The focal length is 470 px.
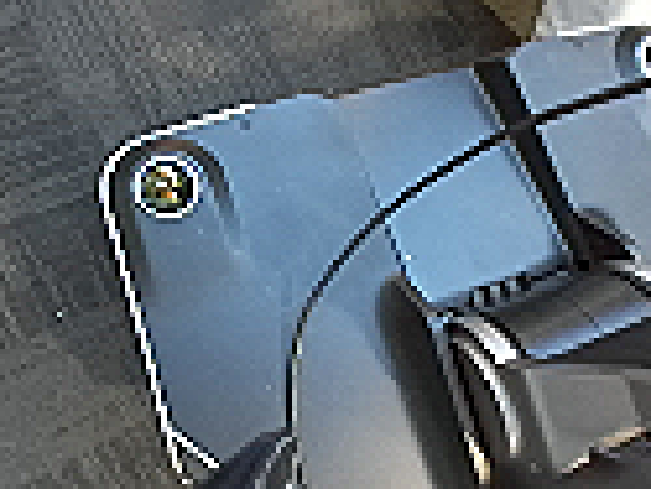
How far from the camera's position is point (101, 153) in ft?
2.27

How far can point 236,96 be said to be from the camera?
734 millimetres

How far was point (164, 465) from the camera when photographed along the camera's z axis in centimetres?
65.1

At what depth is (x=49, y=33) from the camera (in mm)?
718
